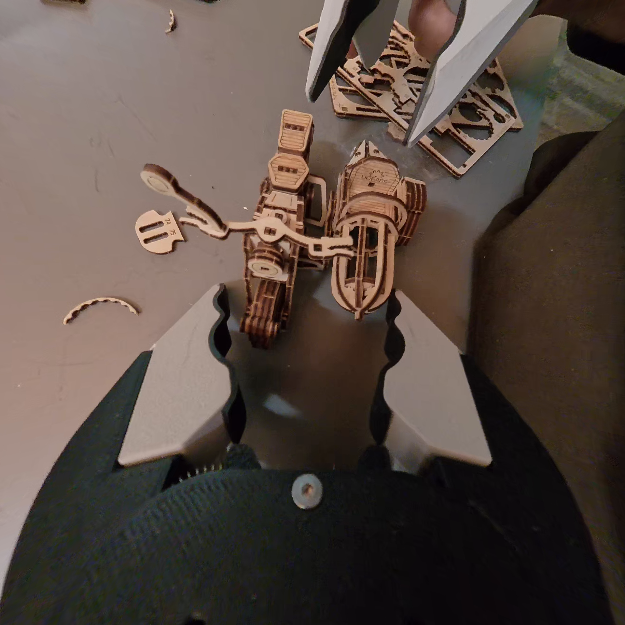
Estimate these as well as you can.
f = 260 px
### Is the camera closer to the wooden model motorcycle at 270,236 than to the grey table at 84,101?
yes

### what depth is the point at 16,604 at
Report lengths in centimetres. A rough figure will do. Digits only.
4

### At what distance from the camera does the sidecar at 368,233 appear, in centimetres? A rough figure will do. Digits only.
14

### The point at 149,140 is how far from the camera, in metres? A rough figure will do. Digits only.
0.17

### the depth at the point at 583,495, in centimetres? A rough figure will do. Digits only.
10

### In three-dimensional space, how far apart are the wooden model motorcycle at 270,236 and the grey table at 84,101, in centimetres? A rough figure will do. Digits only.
18

